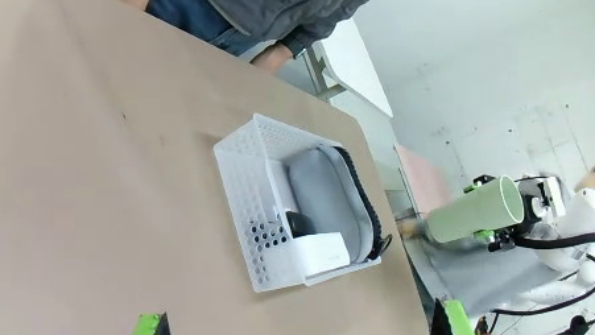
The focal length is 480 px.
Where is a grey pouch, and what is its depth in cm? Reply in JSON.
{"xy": [331, 198], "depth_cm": 71.2}
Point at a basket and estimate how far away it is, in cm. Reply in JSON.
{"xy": [252, 153], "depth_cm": 56.8}
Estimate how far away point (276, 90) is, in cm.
85.4
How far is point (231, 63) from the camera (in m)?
0.743
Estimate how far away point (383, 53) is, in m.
3.154
